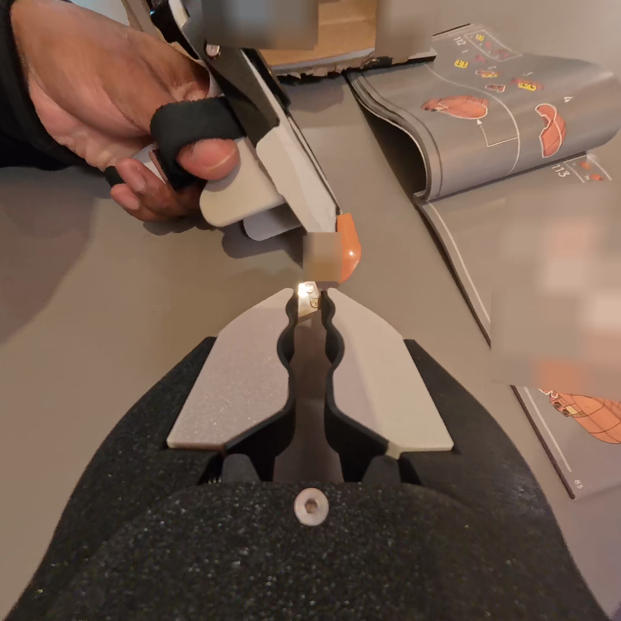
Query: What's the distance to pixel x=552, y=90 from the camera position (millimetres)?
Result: Approx. 176 mm.
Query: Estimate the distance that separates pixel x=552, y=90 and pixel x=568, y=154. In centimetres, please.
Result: Approx. 4.2 cm.
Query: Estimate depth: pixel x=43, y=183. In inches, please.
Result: Approx. 9.1 in.
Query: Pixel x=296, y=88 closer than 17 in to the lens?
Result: Yes.
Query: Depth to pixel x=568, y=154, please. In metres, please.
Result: Approx. 0.189 m.
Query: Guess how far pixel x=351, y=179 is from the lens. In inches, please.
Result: Approx. 8.4 in.
